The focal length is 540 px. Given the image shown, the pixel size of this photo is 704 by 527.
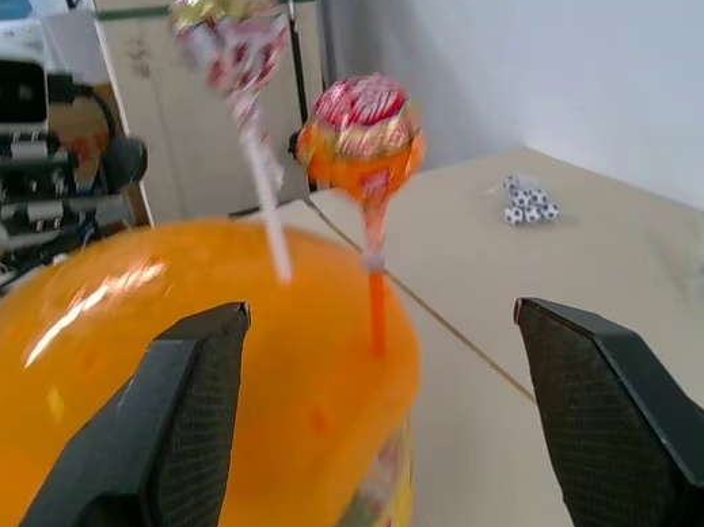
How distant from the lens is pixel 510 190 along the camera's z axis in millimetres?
611

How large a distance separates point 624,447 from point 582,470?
0.041ft

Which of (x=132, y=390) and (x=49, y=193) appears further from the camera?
(x=49, y=193)

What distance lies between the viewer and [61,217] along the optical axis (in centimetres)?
29.5

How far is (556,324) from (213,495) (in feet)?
0.193

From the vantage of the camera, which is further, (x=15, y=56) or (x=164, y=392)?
(x=15, y=56)

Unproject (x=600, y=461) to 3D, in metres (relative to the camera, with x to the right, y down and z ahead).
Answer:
(0.033, 0.027, 0.070)

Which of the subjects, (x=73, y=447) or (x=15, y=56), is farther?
(x=15, y=56)

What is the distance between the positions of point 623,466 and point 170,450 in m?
0.055

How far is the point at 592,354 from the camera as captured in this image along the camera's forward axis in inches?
2.89

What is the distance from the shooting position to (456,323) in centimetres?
43.3

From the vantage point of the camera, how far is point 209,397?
3.00 inches

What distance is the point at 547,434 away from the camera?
0.294 ft

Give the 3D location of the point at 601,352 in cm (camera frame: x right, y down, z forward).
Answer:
(3.4, 1.2, 7.2)

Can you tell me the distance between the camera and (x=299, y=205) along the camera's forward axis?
2.235 feet

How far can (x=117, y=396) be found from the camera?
69 mm

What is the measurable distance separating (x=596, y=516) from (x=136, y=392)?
6.3cm

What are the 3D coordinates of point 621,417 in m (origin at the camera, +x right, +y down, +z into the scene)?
(0.034, 0.019, 0.065)

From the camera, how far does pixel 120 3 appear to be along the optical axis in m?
0.898
